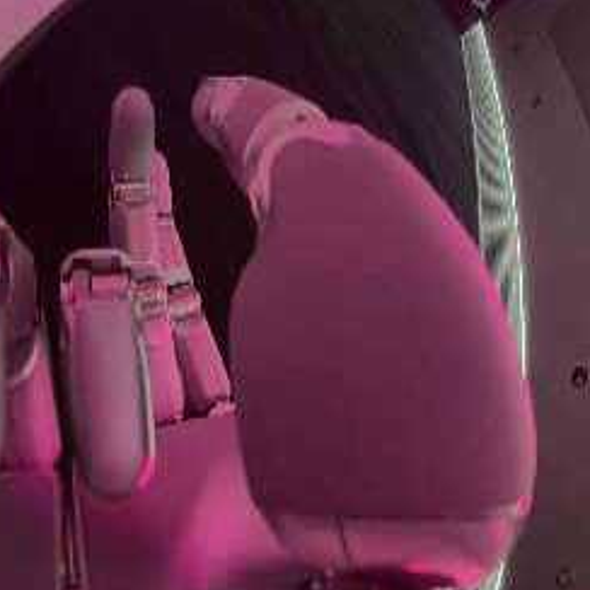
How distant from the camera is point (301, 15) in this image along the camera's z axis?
0.917 meters

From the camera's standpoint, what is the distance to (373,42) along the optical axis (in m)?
1.189

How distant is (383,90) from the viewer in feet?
3.890

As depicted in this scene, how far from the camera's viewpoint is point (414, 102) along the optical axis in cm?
135.2

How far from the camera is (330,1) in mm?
1036

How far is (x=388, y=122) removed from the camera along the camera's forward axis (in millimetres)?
1178

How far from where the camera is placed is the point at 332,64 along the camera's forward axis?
39.04 inches

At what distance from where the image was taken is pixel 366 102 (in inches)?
43.11
